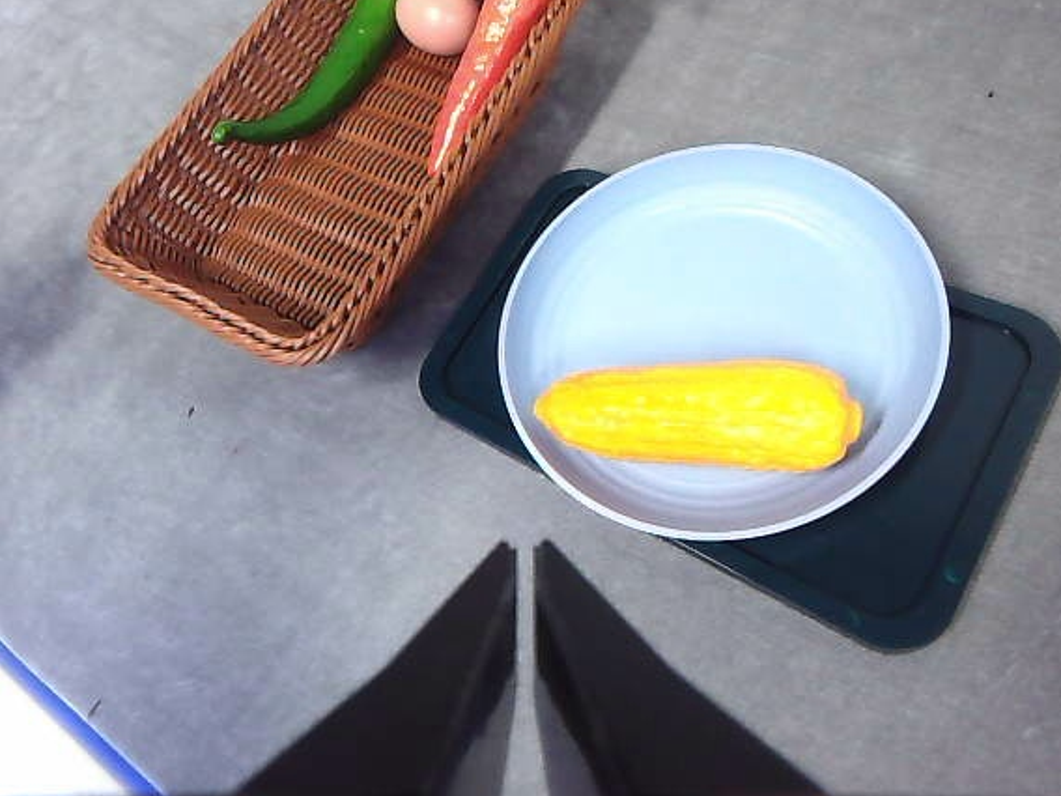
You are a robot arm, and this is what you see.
**Question:** Is a small leftward camera yaw a good way to centre the corn?
**Answer:** no

**Question:** If the corn were moved to the other side of the green pepper at (363,43), which way would it travel in the picture, left or right?
**Answer:** left

**Question:** Splitting the image down the middle, would the right piece hold more or less of the light-blue plate at (716,253) than the left piece?
**Answer:** more

